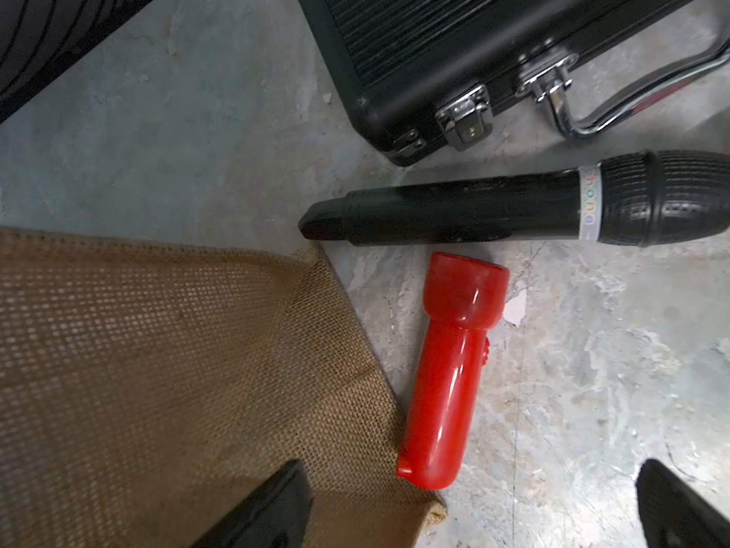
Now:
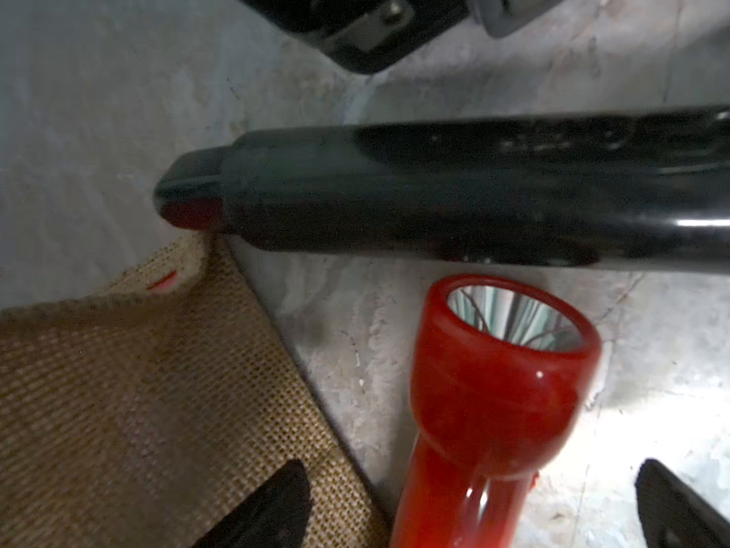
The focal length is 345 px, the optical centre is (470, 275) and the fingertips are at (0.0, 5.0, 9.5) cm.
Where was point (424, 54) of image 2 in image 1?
[429, 158]
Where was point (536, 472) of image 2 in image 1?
[484, 332]
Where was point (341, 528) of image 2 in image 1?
[379, 411]
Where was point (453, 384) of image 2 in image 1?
[443, 280]
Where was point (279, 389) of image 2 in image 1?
[348, 326]
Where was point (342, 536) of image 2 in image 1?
[379, 417]
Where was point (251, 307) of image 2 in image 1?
[335, 284]
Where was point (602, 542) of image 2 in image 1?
[533, 415]
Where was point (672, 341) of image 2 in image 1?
[555, 286]
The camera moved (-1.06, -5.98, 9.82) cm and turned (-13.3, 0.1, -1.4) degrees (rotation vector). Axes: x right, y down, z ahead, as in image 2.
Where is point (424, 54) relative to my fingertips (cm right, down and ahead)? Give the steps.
In image 1: (429, 158)
Lens distortion: small
With the camera's turn undone = (429, 158) rotated by (13.3, -0.1, 1.4) degrees = (428, 58)
Parallax in x = 428 - 424 = 4 px, too small to triangulate
Depth by eye ≈ 10.0 cm
Right of the camera ≈ -1.3 cm
Down from the camera ≈ -6.0 cm
Offset = (right, down, depth) - fingertips = (-1.3, -6.0, 10.0) - (0.0, 5.0, 9.5) = (-1.3, -11.0, 0.5) cm
Is that point where the fingertips would close? no
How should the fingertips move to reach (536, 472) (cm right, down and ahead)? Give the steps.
In image 1: (484, 332)
Lens distortion: small
With the camera's turn undone = (484, 332) rotated by (13.3, -0.1, 1.4) degrees = (483, 252)
Parallax in y = 252 - 472 = -220 px
Pixels from centre = 252 - 275 = -23 px
Depth = (focal length * move down - pixels from centre * move ahead) / parallax = (345 * (-5.98) - (-23) * 9.82) / (-220) = (-2063.1 - (-225.86)) / (-220) = -1837.24 / (-220) = 8.4 cm
Right of the camera ≈ 1.6 cm
Down from the camera ≈ 4.4 cm
Offset = (right, down, depth) - fingertips = (1.6, 4.4, 8.4) - (0.0, 5.0, 9.5) = (1.6, -0.6, -1.1) cm
Is that point where the fingertips would close? maybe
